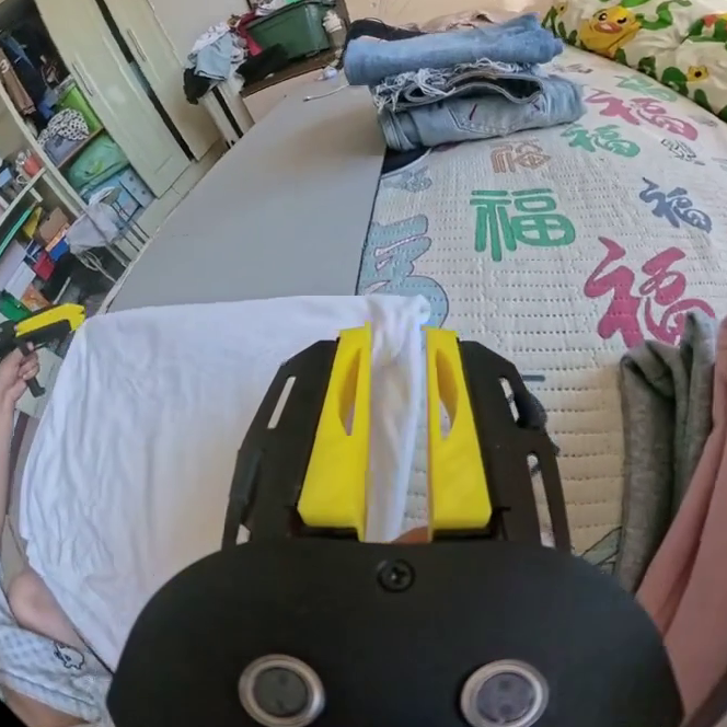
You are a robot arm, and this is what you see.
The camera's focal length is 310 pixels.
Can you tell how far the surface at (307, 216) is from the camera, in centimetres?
36.5 cm

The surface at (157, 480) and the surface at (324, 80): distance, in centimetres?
130.7 cm

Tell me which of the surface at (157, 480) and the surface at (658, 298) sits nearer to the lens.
the surface at (658, 298)

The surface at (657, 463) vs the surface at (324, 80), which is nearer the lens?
the surface at (657, 463)

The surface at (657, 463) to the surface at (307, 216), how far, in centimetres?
42.9 cm

